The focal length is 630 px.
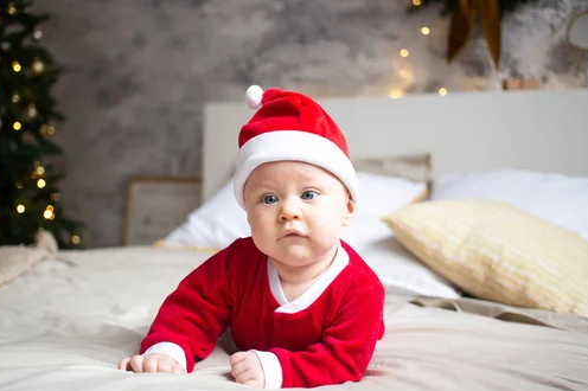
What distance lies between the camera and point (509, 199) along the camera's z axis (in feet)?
6.58

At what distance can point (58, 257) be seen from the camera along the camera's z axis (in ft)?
6.20

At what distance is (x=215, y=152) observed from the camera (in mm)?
2907

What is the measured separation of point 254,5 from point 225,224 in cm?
139

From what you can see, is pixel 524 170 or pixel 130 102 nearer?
pixel 524 170

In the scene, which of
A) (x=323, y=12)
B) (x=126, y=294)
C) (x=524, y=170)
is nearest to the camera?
(x=126, y=294)

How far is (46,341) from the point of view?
3.33 ft

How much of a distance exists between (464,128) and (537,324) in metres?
1.36

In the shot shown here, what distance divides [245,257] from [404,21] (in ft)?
6.90

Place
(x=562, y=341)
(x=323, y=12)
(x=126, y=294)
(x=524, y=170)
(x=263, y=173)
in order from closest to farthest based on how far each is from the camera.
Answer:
(x=263, y=173)
(x=562, y=341)
(x=126, y=294)
(x=524, y=170)
(x=323, y=12)

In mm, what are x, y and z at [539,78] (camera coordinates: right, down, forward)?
(1007, -478, 2652)

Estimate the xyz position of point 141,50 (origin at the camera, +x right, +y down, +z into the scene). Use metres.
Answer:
(-0.80, -0.76, 3.32)

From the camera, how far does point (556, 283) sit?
140 centimetres

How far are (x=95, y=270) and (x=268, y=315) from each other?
35.3 inches

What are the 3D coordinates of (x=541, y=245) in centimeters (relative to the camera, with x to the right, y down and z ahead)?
(57, 12, 148)

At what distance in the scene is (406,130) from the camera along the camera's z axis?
8.53ft

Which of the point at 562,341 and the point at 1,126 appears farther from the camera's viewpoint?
the point at 1,126

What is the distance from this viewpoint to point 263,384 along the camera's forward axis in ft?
2.71

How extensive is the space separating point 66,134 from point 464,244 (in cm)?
260

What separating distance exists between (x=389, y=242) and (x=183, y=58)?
1915mm

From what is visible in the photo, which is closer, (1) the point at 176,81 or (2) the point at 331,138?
(2) the point at 331,138

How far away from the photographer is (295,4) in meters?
3.04

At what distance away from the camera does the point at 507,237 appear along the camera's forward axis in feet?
4.92
